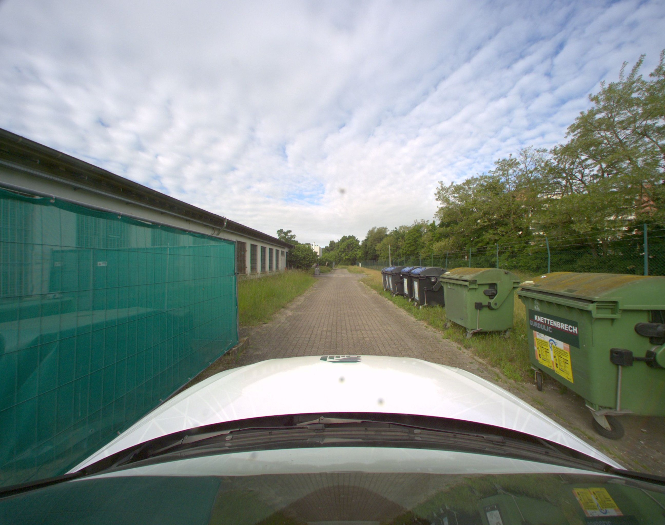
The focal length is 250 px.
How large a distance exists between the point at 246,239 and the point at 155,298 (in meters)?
16.5

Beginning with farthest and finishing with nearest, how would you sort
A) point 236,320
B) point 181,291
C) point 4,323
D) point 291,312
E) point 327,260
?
1. point 327,260
2. point 291,312
3. point 236,320
4. point 181,291
5. point 4,323

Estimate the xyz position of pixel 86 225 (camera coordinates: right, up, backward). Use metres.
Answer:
(-1.80, 0.25, -1.79)

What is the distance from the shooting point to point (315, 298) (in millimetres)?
11809

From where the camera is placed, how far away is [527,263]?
2627cm

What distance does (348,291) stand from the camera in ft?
49.0

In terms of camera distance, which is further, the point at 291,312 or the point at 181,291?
the point at 291,312

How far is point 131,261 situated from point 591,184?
21.6 meters

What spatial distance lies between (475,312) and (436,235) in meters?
47.6

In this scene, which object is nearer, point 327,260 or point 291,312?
point 291,312

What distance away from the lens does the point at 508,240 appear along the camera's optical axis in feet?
103

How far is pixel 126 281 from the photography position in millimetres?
2110

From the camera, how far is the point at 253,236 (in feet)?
63.5

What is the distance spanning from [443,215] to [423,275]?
35208 mm

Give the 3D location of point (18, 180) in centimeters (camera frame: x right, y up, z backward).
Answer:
(-670, 168, -524)

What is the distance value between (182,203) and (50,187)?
160 inches

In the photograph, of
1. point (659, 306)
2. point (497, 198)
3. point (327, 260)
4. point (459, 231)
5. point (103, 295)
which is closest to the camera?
point (103, 295)

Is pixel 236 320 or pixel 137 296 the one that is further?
pixel 236 320

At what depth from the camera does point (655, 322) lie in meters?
2.10

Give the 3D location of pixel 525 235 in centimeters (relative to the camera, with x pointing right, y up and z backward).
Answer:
(2207, 294, -2914)

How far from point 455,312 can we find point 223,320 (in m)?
4.49

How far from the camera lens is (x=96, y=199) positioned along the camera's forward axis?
6.87 metres

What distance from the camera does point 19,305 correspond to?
4.60ft
